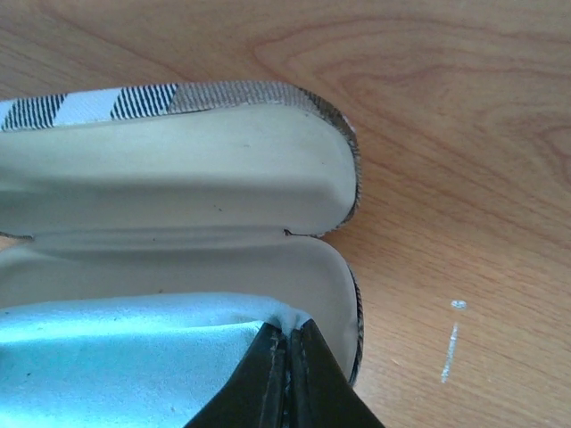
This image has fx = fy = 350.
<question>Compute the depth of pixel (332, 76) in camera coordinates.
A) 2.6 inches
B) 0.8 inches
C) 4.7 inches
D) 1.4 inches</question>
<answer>C</answer>
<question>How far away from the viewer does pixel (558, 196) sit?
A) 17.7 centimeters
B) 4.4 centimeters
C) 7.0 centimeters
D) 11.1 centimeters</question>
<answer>D</answer>
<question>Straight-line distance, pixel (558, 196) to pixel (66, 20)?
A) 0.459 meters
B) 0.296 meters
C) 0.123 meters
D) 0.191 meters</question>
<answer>D</answer>
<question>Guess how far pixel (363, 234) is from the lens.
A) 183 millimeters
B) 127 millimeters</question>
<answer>B</answer>
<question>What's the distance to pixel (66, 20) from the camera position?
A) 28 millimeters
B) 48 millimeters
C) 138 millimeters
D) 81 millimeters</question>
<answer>C</answer>
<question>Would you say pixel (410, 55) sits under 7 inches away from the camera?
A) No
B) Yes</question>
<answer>B</answer>
